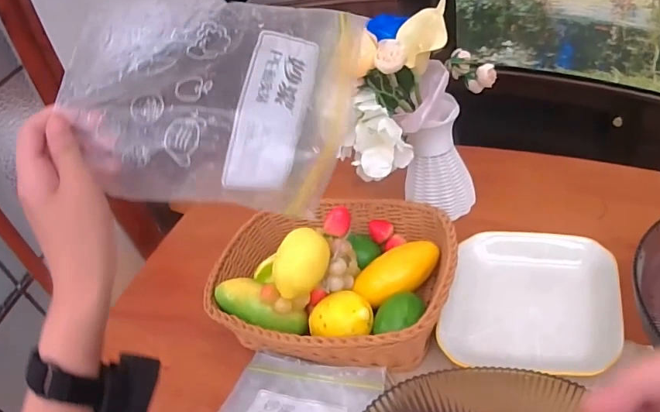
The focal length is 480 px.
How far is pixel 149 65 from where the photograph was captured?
27.7 cm

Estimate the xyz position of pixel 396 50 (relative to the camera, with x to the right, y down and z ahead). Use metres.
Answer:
(0.064, -0.167, 0.487)

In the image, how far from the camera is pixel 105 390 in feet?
0.887

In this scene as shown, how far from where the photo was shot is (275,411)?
47.4 centimetres

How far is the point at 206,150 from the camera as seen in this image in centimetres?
32.0

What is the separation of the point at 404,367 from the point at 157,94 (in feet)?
1.171

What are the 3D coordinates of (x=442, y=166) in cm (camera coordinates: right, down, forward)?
(14.6, -5.4, 61.7)

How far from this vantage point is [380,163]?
0.532m

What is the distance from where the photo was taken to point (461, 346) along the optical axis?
0.472m

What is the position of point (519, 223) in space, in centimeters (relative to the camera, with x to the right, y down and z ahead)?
(25.4, 1.8, 60.9)

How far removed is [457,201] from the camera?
24.88 inches

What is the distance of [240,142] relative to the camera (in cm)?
32.6

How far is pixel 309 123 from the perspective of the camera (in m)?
0.337

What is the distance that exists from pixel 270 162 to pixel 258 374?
293 millimetres
